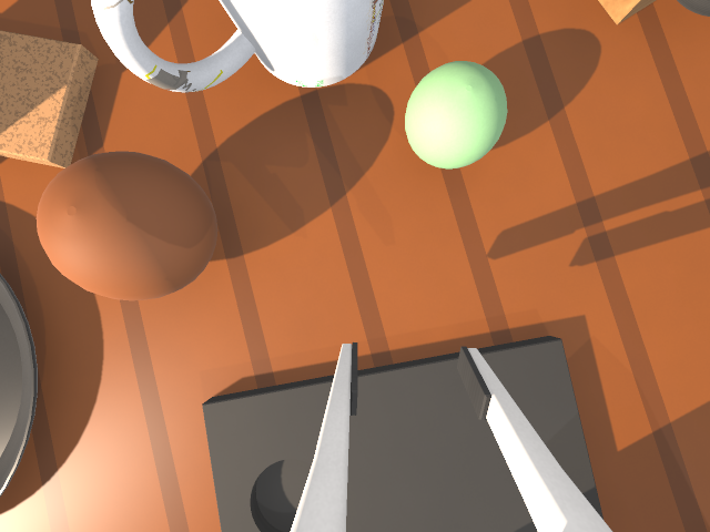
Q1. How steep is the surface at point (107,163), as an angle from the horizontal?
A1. 39°

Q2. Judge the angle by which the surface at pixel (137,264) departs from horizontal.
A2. 50°

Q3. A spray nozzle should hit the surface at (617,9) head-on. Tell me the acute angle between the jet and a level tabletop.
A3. 0°

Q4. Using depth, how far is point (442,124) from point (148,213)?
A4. 105 millimeters

